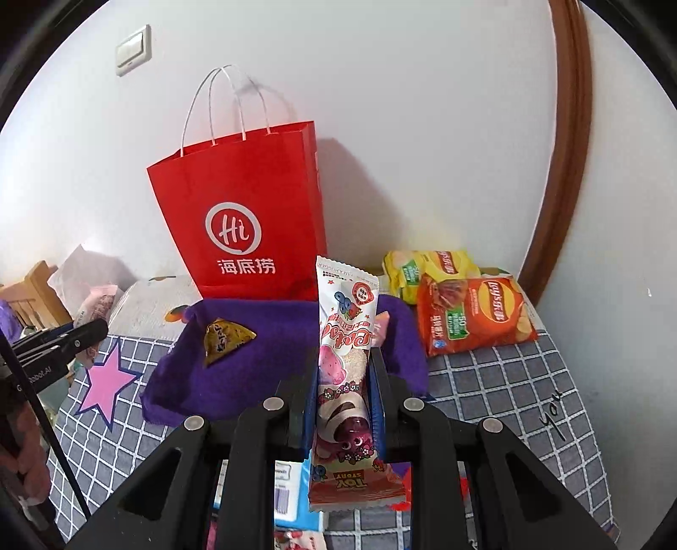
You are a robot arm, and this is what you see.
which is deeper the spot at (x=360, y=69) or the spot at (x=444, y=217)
The spot at (x=444, y=217).
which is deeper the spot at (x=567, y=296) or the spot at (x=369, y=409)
The spot at (x=567, y=296).
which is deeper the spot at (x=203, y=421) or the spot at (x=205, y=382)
The spot at (x=205, y=382).
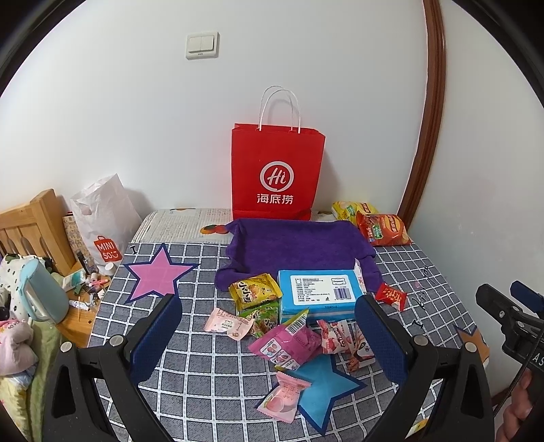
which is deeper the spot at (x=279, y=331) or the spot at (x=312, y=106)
The spot at (x=312, y=106).
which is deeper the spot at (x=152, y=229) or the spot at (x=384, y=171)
The spot at (x=384, y=171).
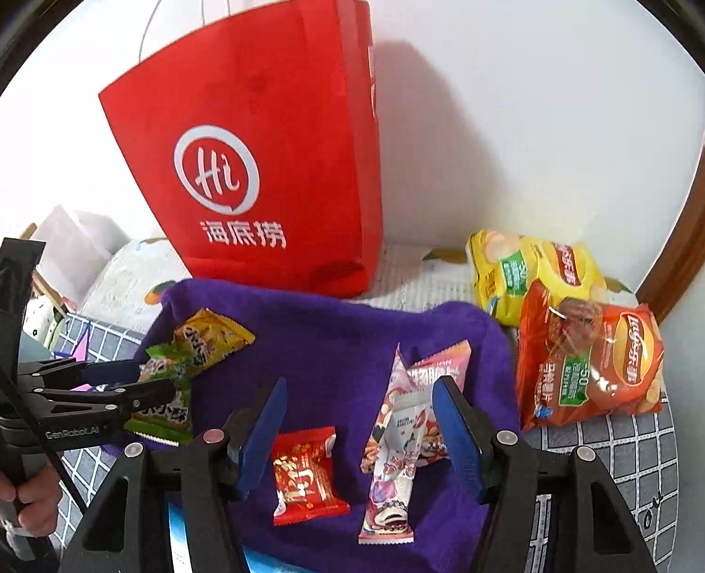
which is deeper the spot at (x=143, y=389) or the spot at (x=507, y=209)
The spot at (x=507, y=209).
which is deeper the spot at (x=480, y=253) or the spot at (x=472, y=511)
The spot at (x=480, y=253).
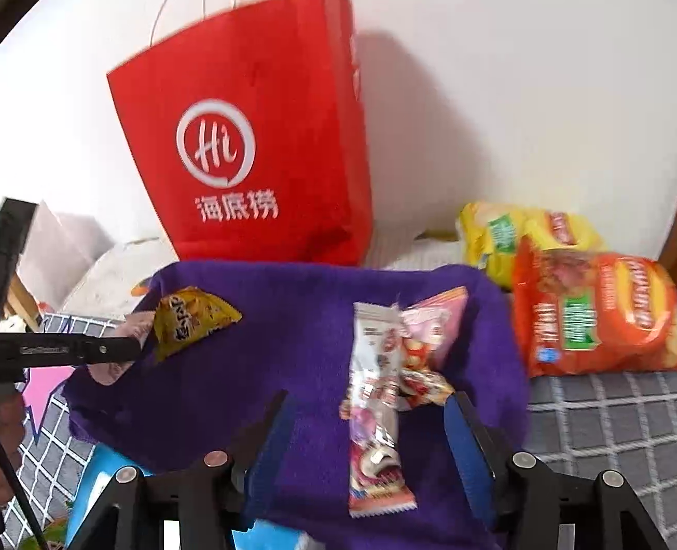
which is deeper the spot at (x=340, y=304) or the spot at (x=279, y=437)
The spot at (x=340, y=304).
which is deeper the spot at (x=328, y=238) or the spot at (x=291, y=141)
The spot at (x=328, y=238).
